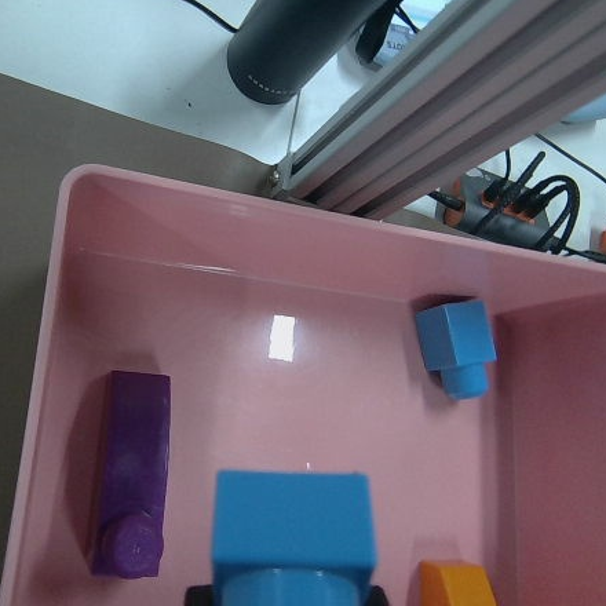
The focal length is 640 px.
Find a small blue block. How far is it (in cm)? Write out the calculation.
Location: (455, 336)
Edge pixels: (449, 303), (467, 397)
Apparent size = √((467 - 449)² + (397 - 303)²) = 96 px
Actual size ≈ 5.8 cm
Distance = focal length · actual size / apparent size = 640 · 5.8 / 96 = 38.7 cm
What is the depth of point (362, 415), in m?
0.39
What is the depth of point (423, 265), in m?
0.36
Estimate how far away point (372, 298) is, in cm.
41.4
